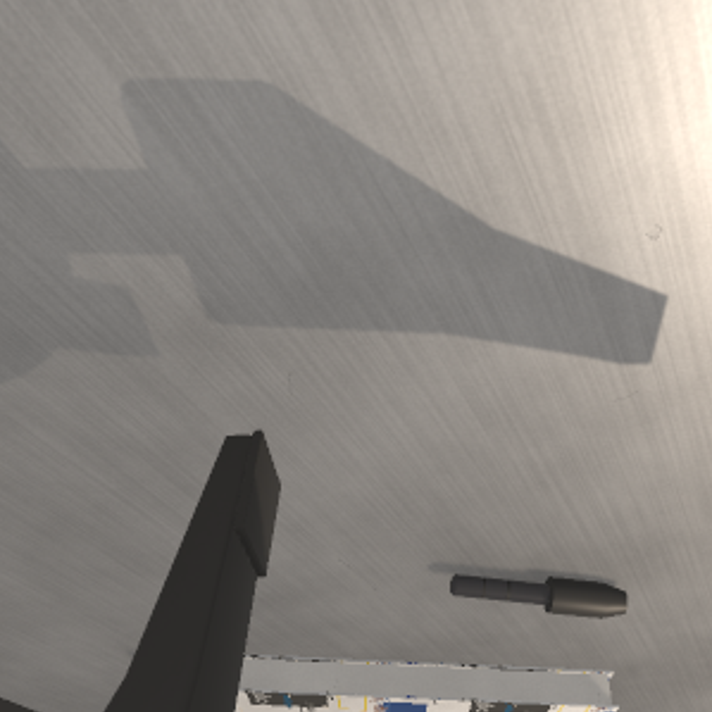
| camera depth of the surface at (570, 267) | 121 mm |
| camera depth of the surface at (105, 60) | 106 mm |
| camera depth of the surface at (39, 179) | 122 mm |
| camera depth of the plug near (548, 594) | 195 mm |
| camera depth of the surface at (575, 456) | 158 mm |
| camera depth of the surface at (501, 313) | 130 mm |
